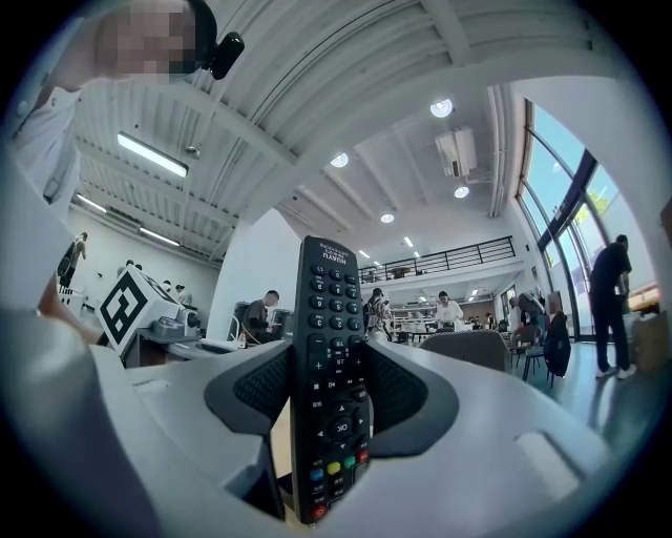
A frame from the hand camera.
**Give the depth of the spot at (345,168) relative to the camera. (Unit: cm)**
507.0 centimetres.

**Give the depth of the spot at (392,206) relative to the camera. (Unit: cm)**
656.6 centimetres.

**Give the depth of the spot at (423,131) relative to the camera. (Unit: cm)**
334.5 centimetres.

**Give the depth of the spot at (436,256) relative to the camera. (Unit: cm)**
549.7 centimetres.

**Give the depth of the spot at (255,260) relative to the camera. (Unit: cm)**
293.8 centimetres.

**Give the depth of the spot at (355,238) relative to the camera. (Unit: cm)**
801.4 centimetres.

